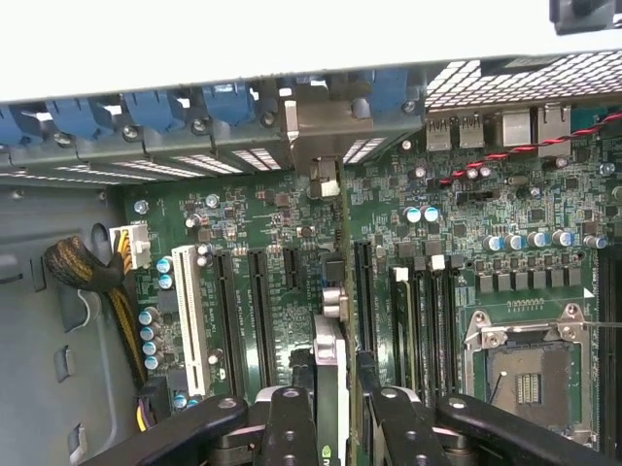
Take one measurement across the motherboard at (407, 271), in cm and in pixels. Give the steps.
Physical size ≈ 26.6 cm
Edges: (150, 252), (597, 286)
Apparent size = √((597 − 150)² + (286 − 252)²) = 448 px
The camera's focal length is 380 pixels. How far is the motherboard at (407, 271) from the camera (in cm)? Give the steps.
Distance from the camera = focal length × physical size ÷ apparent size = 380 × 26.6 ÷ 448 = 22.6 cm
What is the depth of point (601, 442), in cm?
23.3
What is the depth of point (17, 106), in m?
0.100
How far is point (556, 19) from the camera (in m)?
0.070
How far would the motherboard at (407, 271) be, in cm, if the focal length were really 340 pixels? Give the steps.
Distance from the camera = focal length × physical size ÷ apparent size = 340 × 26.6 ÷ 448 = 20.2 cm
